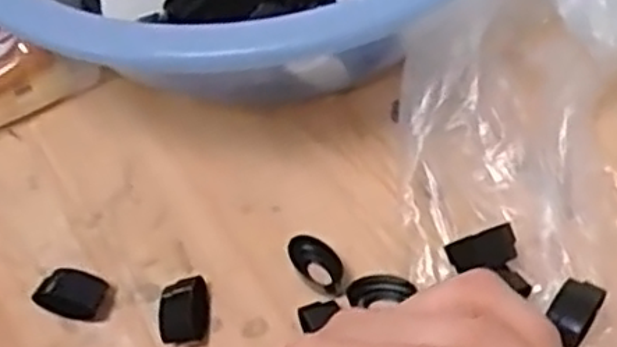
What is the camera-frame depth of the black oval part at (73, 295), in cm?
40.9
